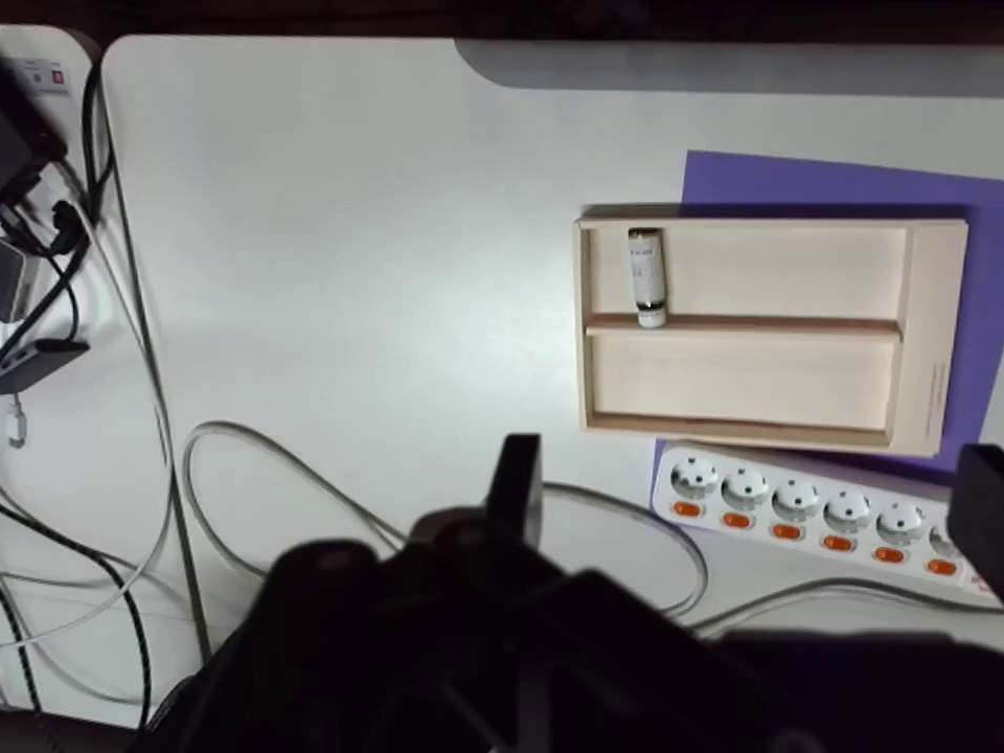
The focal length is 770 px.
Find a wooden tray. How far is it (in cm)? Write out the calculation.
Location: (933, 336)
Edges: (576, 320), (954, 338)
Size in pixels = sqrt((954 - 576)^2 + (338 - 320)^2) = 378 px
Physical size ≈ 29.4 cm
Depth = focal length * physical size / size in pixels = 770 * 29.4 / 378 = 59.9 cm
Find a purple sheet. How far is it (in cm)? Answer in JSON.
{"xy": [995, 271], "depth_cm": 57.6}
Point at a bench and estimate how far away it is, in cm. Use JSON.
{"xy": [351, 263], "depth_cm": 66.2}
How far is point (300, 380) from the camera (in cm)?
71.0
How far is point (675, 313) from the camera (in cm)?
62.5
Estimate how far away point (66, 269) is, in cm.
70.7
